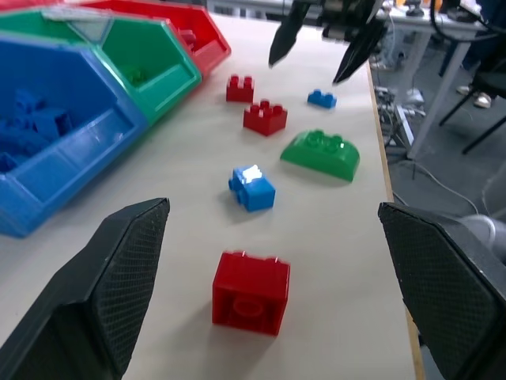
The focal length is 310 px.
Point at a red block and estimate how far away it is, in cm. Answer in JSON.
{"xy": [250, 285], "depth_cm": 13.0}
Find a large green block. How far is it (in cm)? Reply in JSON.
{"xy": [162, 83], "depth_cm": 28.0}
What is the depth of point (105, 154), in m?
0.197
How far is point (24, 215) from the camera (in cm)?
14.5
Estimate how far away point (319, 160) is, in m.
0.255
